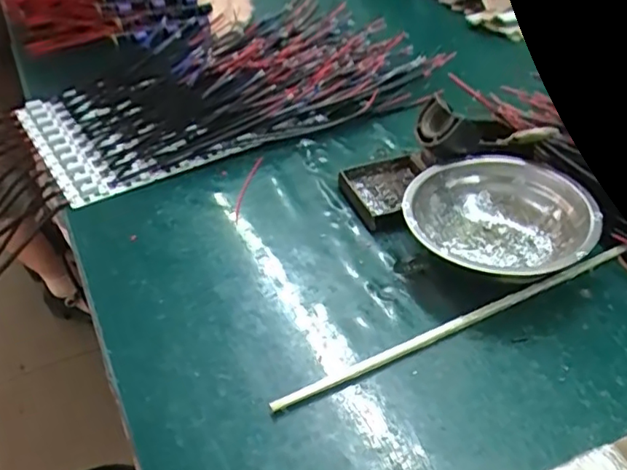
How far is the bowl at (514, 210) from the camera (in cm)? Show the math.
Edges: (404, 192), (599, 239)
True span ~ 14.4 cm
Span in the image = sqrt((599 - 404)**2 + (239 - 192)**2) = 201 px
Focal length ~ 580 px
Distance from the camera = focal length * true span / span in the image = 580 * 14.4 / 201 = 41.6 cm
